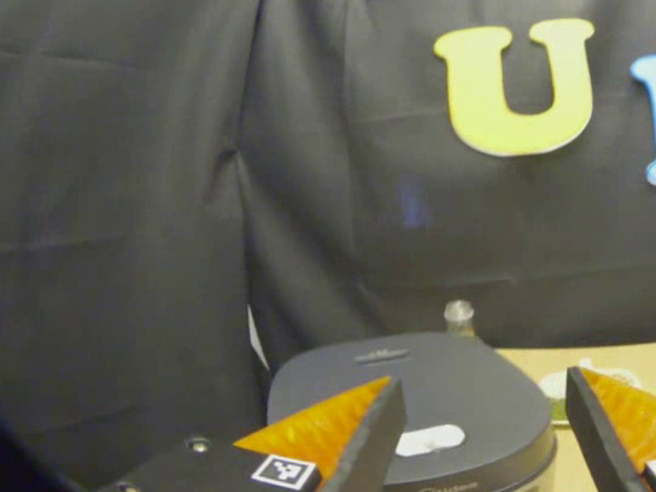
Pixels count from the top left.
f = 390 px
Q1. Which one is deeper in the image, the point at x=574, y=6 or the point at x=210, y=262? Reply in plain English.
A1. the point at x=210, y=262

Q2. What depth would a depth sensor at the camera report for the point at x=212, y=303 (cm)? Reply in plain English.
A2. About 101.1 cm.

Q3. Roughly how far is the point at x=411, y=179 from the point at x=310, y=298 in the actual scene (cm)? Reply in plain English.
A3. Around 47.0 cm.

